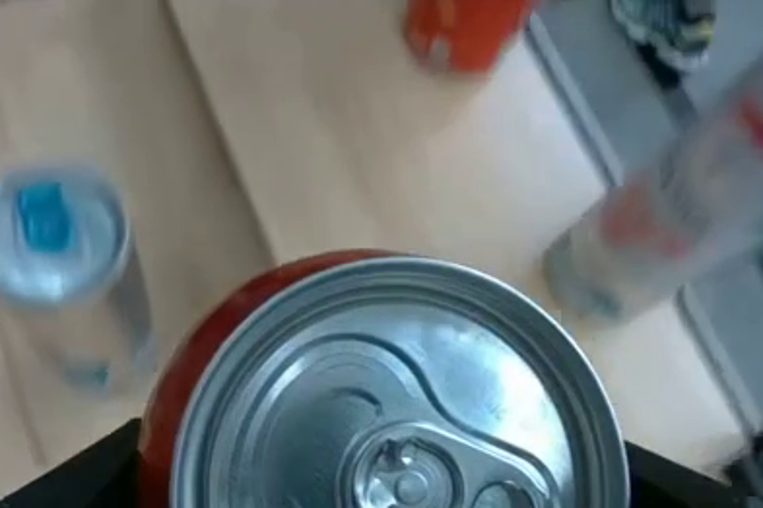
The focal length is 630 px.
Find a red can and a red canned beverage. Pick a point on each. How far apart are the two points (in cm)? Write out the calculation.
Red can: pixel (461, 31), depth ~ 32.3 cm
Red canned beverage: pixel (383, 466), depth ~ 7.4 cm
Offset across the image ~ 18.8 cm
Depth offset = 32.3 - 7.4 = 24.9 cm
Straight-line distance = sqrt(offset across the image**2 + depth offset**2) = sqrt(18.8**2 + 24.9**2) = 31.2 cm
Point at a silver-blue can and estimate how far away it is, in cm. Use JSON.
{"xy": [55, 262], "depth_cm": 20.2}
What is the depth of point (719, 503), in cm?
7.3
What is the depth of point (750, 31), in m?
1.66
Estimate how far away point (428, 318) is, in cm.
7.8
